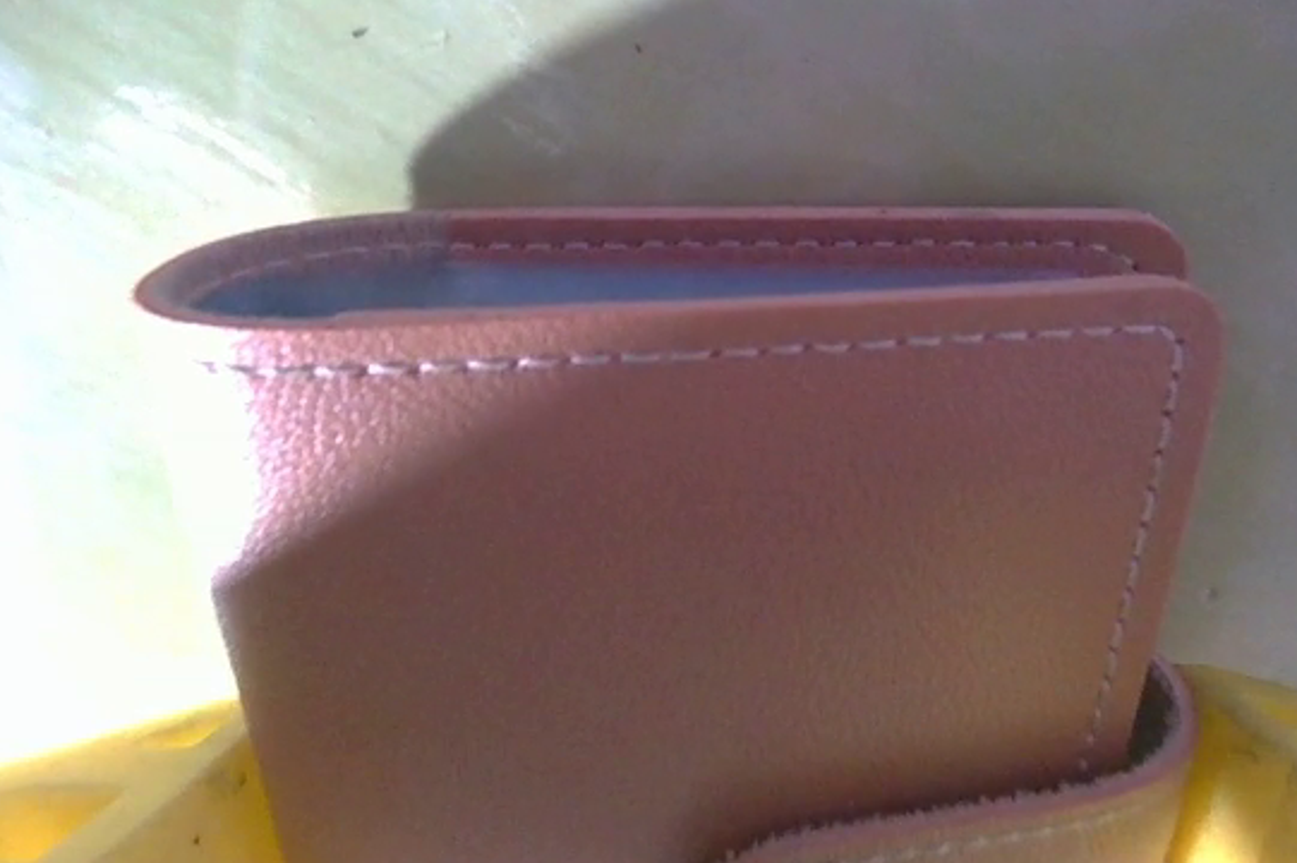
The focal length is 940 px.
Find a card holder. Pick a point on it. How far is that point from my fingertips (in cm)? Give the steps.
Where the fingertips would meet: pixel (733, 721), depth ≈ 9.3 cm
Card holder: pixel (691, 569), depth ≈ 6.3 cm
Forward = object depth − fingertip depth = 6.3 − 9.3 = -3.0 cm
Right of the fingertips ≈ -0.3 cm
Down from the fingertips ≈ -2.2 cm
Distance = √(forward² + right² + down²) = √((-3.0)² + (-0.3)² + (-2.2)²) = 3.7 cm
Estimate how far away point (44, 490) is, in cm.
8.9
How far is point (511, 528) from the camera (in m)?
0.061
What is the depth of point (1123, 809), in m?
0.073
